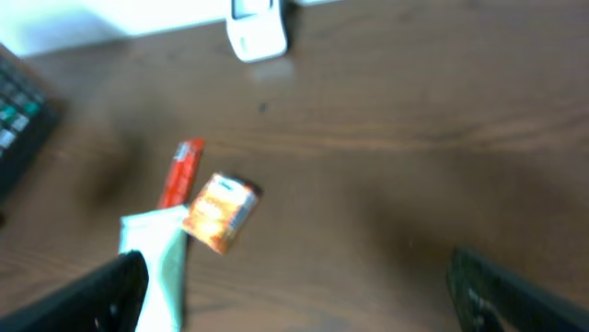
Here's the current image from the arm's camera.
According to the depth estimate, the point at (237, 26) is forty-six centimetres from the camera.
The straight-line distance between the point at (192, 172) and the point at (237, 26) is twenty-four centimetres.
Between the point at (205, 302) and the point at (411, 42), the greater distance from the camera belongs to the point at (411, 42).
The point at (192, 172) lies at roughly thirty-nine centimetres from the camera.
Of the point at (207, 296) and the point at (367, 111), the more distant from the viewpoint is the point at (367, 111).
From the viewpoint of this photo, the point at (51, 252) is thirty-nine centimetres away.
